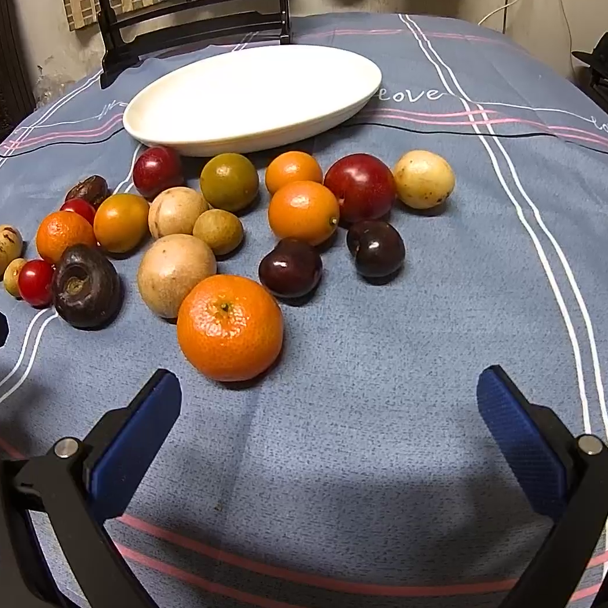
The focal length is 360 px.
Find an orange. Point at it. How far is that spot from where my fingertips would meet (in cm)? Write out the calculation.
Where the fingertips would meet: at (333, 367), depth: about 12.9 cm
Orange: at (229, 327), depth: about 13.1 cm
Forward = object depth - fingertip depth = 13.1 - 12.9 = 0.2 cm
Right of the fingertips: about -3.9 cm
Down from the fingertips: about -1.4 cm
Total distance = sqrt(forward^2 + right^2 + down^2) = sqrt(0.2^2 + (-3.9)^2 + (-1.4)^2) = 4.1 cm
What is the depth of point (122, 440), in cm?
6.7
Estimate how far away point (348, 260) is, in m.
0.20
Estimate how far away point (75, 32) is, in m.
0.95
